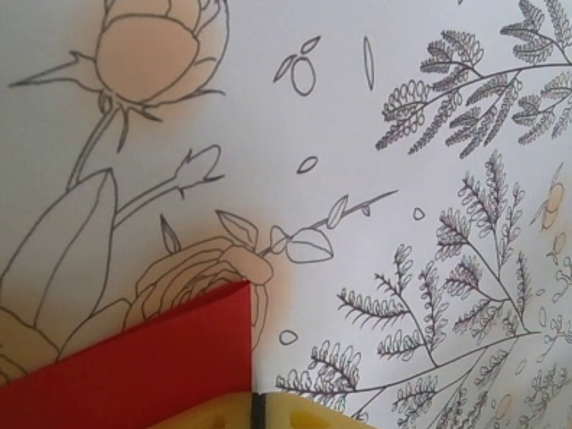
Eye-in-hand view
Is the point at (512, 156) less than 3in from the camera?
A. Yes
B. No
B
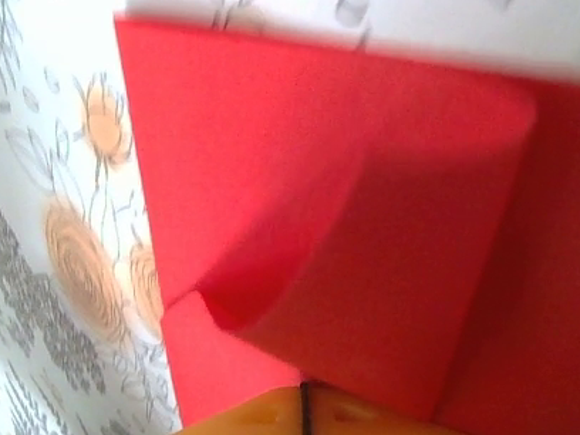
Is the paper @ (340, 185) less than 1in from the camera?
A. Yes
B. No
B
